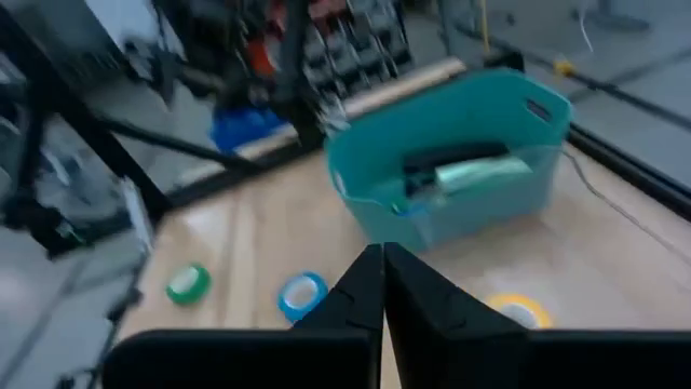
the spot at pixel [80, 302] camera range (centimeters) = 202
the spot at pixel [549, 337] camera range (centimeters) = 3
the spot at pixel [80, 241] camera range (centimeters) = 76
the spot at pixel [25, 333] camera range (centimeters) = 196
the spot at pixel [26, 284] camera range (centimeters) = 239
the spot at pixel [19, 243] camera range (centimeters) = 296
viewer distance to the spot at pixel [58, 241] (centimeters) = 74
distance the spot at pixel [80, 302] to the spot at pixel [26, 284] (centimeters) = 75
